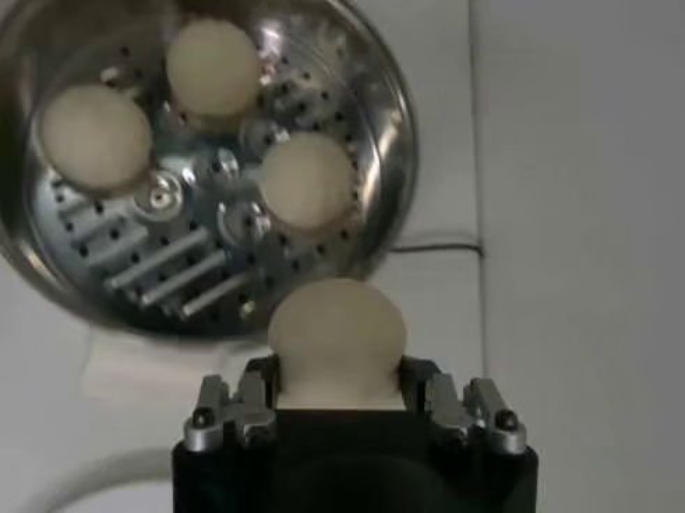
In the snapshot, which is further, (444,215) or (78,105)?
(444,215)

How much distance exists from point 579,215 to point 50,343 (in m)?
0.523

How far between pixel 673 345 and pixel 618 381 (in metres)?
0.056

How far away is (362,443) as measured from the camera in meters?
0.150

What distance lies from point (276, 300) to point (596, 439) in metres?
0.287

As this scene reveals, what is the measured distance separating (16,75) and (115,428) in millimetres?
323

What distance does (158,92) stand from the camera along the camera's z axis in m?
0.377

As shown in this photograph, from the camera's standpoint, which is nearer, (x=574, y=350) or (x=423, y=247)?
(x=574, y=350)

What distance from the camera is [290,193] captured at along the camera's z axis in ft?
1.151

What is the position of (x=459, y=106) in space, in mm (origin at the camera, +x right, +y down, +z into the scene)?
(157, -202, 633)

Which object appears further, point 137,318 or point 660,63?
point 660,63

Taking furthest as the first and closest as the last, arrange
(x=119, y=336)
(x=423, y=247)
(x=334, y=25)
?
(x=423, y=247), (x=334, y=25), (x=119, y=336)

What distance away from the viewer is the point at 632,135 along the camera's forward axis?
0.388 metres

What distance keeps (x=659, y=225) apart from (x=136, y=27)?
0.442m

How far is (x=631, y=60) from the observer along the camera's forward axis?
0.398m

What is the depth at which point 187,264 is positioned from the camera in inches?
13.85

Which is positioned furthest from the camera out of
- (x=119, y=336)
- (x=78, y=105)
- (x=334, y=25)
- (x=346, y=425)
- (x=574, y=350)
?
(x=574, y=350)

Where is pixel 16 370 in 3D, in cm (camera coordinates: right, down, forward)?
(-31.8, 11.1, 42.9)

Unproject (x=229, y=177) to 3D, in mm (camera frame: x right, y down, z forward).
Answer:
(-93, -65, 377)

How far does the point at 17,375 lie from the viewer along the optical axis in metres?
0.428

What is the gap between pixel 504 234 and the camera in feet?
1.803

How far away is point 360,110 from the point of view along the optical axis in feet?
1.287

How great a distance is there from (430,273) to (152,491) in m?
0.376
